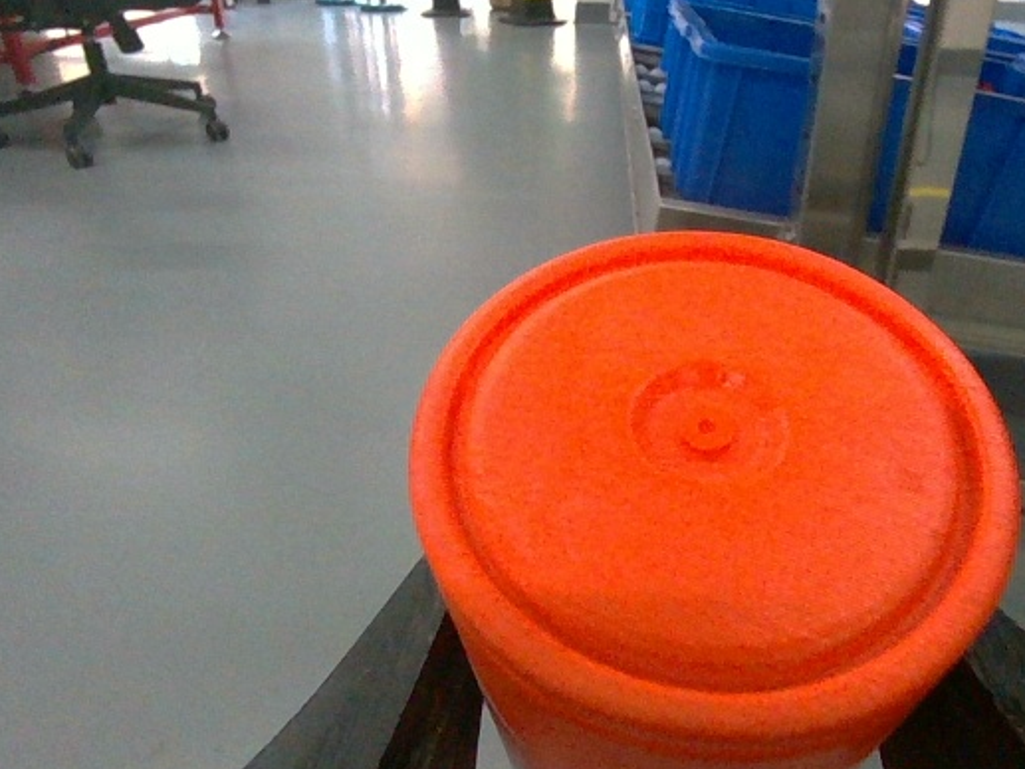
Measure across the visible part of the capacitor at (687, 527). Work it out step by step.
Actual size ~ 4.7 cm
Edge pixels: (417, 527), (1018, 527)
Size in the image = 1018 - 417 = 601 px
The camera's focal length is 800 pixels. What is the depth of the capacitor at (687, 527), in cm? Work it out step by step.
Depth = focal length * actual size / size in the image = 800 * 4.7 / 601 = 6.3 cm
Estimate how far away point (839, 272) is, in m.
0.07
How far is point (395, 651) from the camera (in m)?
0.07
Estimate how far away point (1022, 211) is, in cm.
84.2
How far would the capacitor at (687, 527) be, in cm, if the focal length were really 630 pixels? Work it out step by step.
Depth = focal length * actual size / size in the image = 630 * 4.7 / 601 = 4.9 cm
